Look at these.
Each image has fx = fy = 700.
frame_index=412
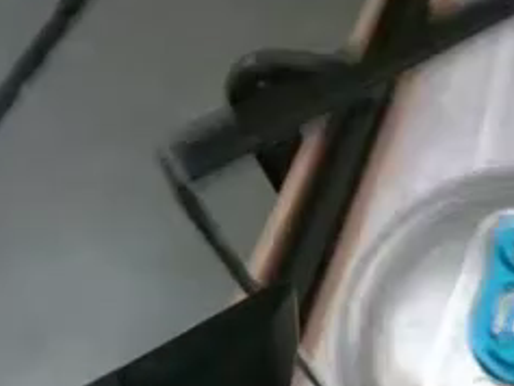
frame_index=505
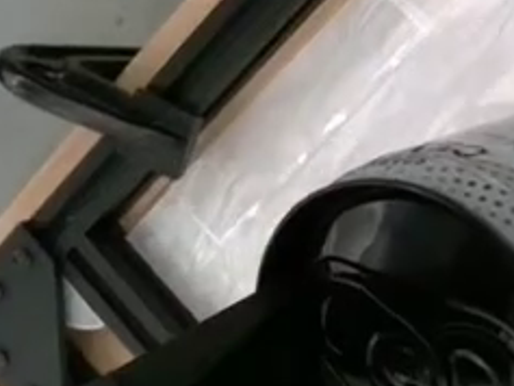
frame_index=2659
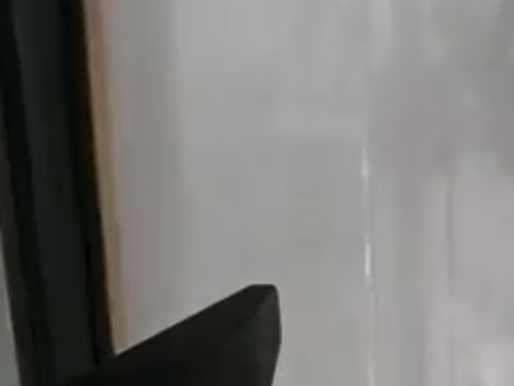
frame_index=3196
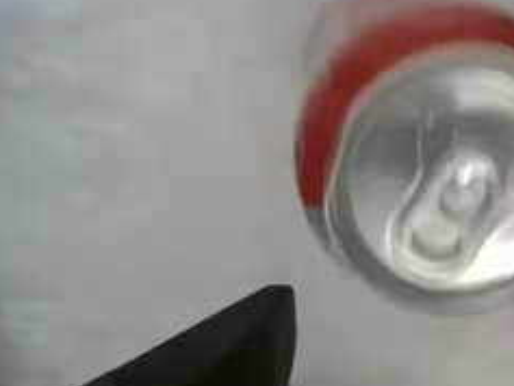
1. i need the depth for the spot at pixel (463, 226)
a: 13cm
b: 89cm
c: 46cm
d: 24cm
a
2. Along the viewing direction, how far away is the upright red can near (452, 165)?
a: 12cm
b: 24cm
a
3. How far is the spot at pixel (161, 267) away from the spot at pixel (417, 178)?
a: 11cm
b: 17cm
b
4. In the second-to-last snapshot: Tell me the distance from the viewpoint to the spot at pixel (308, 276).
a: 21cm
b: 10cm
a
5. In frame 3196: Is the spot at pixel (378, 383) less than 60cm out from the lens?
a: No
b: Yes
b
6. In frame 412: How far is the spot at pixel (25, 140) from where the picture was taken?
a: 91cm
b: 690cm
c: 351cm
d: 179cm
d
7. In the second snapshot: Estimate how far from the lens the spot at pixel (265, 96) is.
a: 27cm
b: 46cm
a
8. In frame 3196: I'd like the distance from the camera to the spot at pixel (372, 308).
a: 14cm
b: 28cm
b
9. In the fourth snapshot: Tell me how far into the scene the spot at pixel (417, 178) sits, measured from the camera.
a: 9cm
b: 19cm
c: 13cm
c
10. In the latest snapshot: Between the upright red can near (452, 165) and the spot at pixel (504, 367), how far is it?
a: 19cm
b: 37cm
a
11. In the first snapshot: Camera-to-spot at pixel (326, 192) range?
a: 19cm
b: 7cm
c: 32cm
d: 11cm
c
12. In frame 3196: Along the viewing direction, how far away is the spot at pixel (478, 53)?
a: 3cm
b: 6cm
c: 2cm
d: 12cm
d
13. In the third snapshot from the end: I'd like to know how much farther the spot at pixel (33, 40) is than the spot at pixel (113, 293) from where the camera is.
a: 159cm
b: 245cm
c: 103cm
c
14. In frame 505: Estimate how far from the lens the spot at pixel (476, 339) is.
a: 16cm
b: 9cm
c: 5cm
b
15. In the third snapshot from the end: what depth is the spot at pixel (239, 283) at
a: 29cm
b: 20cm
a
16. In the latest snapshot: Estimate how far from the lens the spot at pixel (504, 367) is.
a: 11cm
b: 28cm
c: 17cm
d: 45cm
b
